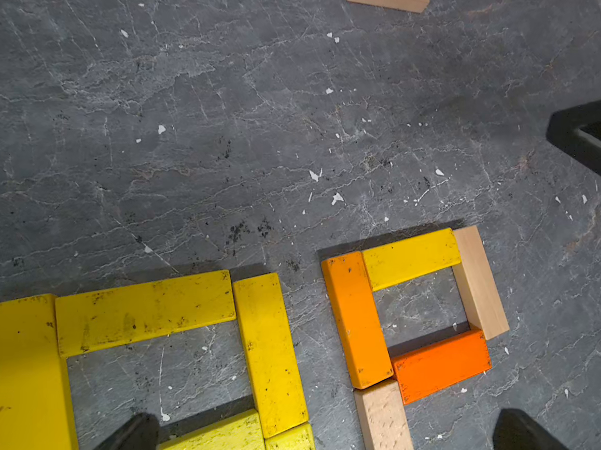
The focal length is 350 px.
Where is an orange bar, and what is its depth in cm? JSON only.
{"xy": [345, 272], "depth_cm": 25.0}
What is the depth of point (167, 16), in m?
0.26
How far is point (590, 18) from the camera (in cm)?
50.1
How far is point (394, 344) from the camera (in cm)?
27.0
